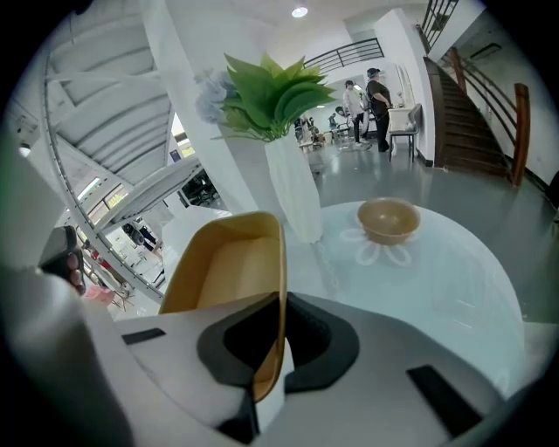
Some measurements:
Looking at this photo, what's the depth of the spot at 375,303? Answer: About 15.0cm
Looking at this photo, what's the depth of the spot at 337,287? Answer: About 19.2cm
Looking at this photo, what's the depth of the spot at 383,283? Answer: About 16.4cm
